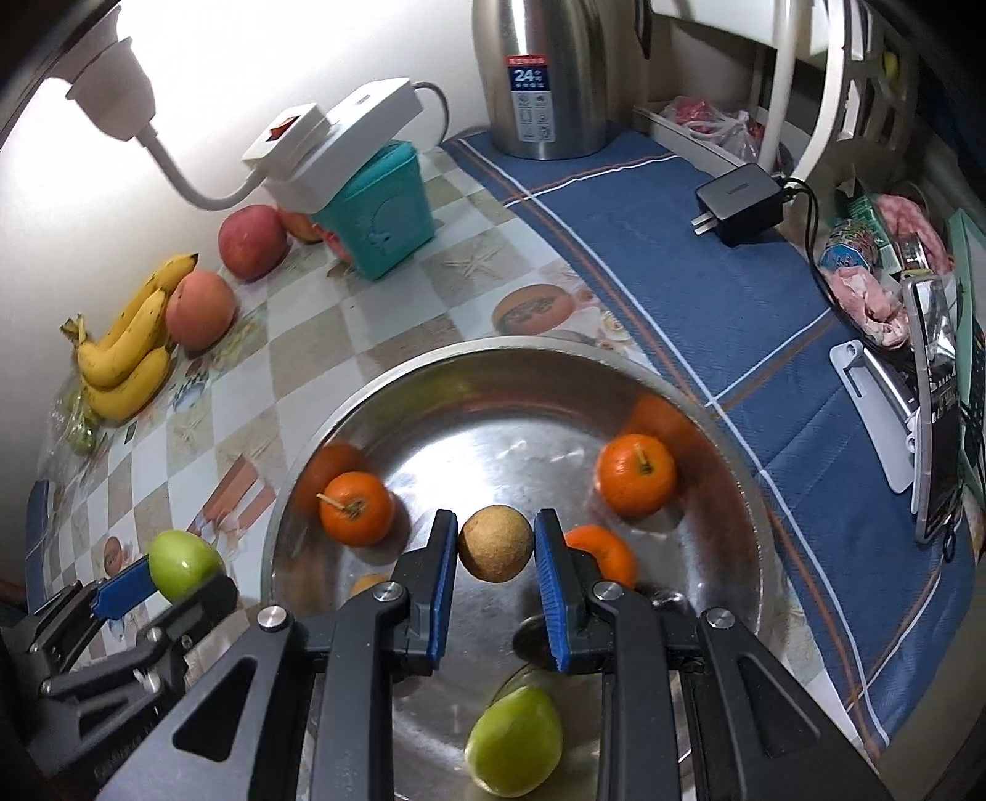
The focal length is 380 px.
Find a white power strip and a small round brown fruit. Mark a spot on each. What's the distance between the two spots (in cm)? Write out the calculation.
White power strip: pixel (333, 139), depth ≈ 15.8 cm
Small round brown fruit: pixel (495, 544), depth ≈ 11.1 cm
Gap in the image plane ≈ 22.1 cm
Depth gap = 15.8 - 11.1 = 4.7 cm
Distance = √(gap in the image plane² + depth gap²) = √(22.1² + 4.7²) = 22.6 cm
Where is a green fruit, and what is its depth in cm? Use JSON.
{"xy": [515, 744], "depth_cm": 10.8}
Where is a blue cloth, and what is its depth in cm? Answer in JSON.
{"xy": [771, 345], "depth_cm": 19.1}
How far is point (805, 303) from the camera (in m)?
0.20
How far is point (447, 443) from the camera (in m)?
0.20
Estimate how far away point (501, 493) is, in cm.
18.5
